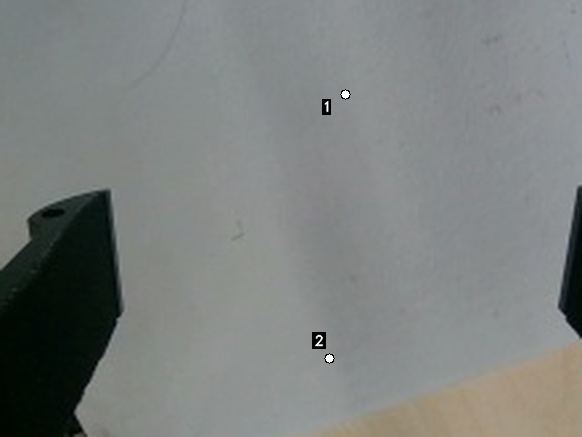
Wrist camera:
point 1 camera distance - 22.8 cm
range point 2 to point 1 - 11.8 cm
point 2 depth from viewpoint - 26.3 cm
